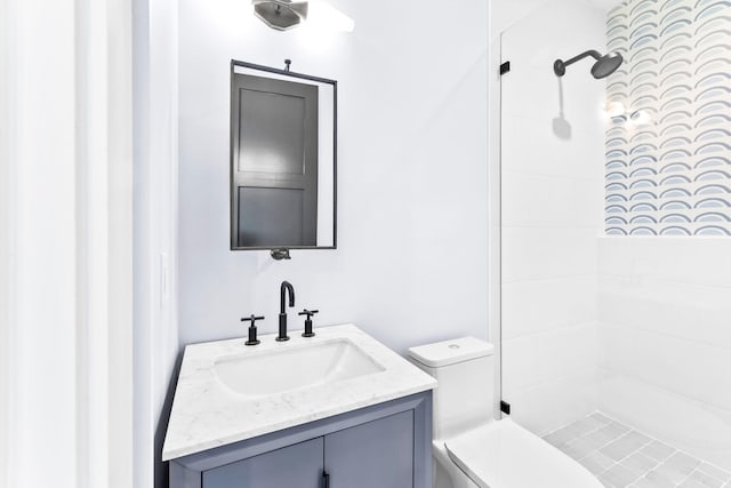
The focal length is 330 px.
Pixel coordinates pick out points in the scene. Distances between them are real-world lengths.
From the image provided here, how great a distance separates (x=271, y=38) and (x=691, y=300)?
2007 mm

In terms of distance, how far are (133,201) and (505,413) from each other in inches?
69.0

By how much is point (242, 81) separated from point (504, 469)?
5.09 feet

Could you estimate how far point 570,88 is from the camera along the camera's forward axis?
5.27 feet

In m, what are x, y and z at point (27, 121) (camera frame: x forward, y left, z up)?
(0.30, 0.31, 0.11)

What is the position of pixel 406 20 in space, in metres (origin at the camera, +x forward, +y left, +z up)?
(1.41, -0.17, 0.96)

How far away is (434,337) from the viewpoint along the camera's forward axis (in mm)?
1491

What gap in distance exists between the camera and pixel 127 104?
1.34 feet

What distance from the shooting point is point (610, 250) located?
1616mm

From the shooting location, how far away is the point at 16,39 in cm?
29

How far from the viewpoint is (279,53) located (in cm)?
120

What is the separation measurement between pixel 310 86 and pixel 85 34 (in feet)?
3.09

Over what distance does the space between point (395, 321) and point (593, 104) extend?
140 centimetres

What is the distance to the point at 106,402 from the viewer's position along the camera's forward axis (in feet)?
1.17

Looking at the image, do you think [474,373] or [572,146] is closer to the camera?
[474,373]

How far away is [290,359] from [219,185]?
2.07 ft

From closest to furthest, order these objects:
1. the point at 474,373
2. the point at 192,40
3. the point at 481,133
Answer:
the point at 192,40
the point at 474,373
the point at 481,133

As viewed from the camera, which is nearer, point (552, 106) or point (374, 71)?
point (374, 71)

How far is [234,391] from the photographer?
3.20 ft

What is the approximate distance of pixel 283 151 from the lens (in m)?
1.15

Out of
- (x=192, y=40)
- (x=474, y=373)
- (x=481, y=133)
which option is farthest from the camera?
(x=481, y=133)

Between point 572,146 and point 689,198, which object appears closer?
point 689,198

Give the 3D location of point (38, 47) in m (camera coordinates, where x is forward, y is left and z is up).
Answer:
(0.30, 0.30, 0.18)
